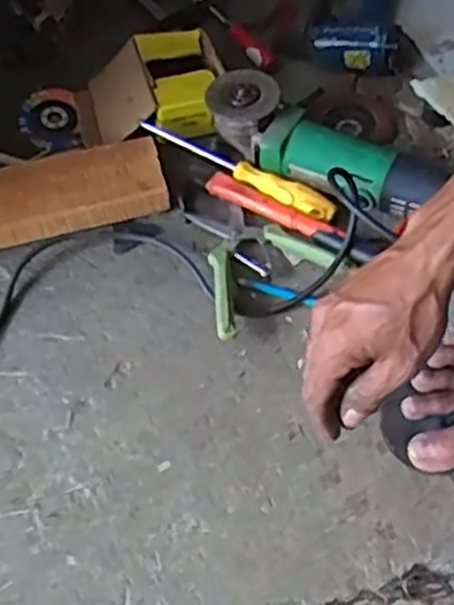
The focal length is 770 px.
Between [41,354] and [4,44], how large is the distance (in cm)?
39.5

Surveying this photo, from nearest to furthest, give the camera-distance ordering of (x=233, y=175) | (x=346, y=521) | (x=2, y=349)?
(x=346, y=521) < (x=2, y=349) < (x=233, y=175)

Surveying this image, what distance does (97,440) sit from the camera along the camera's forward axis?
0.637m

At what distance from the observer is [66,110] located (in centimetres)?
83.4

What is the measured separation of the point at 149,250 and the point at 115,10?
37.8 centimetres

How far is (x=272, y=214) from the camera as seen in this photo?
29.40 inches

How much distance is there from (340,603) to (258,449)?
0.418 ft

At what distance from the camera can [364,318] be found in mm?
493

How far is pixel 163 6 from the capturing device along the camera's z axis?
3.129ft

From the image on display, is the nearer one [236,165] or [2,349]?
[2,349]

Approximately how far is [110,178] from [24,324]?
0.552ft

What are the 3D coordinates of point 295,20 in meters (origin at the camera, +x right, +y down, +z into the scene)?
(0.085, -0.349, 0.930)

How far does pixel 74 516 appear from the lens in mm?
608

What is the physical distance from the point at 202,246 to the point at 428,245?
300 mm

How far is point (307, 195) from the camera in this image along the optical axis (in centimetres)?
74.2

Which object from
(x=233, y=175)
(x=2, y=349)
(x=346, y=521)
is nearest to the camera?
(x=346, y=521)

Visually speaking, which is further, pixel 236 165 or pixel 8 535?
pixel 236 165

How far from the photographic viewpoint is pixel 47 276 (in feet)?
2.414

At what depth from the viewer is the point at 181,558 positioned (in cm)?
58.7

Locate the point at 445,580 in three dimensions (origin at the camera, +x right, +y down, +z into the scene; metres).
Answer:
(0.160, 0.203, 0.580)

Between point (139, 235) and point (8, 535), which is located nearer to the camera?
point (8, 535)

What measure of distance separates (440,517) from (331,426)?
128 millimetres

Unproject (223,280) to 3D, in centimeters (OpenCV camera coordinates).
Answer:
(-0.3, -2.0, 69.7)
